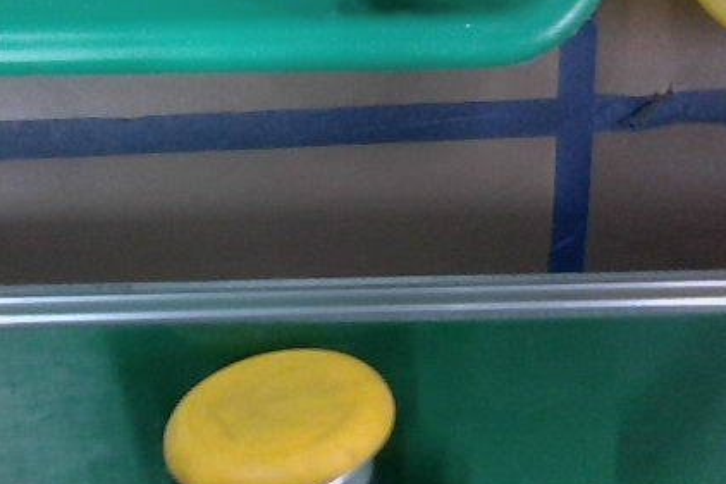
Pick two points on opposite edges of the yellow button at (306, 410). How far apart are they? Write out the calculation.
Physical span ≈ 4.1 cm
Edges: (175, 476), (378, 375)
Span in pixels = √((378 − 175)² + (476 − 375)²) = 227 px
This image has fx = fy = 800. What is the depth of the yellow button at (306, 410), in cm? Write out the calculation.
Depth = focal length × physical span ÷ span in pixels = 800 × 4.1 ÷ 227 = 14.4 cm
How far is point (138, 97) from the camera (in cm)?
20.7
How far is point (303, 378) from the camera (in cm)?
14.9
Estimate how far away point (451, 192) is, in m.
0.218
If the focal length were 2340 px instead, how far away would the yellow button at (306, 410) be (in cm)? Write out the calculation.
Depth = focal length × physical span ÷ span in pixels = 2340 × 4.1 ÷ 227 = 42.3 cm
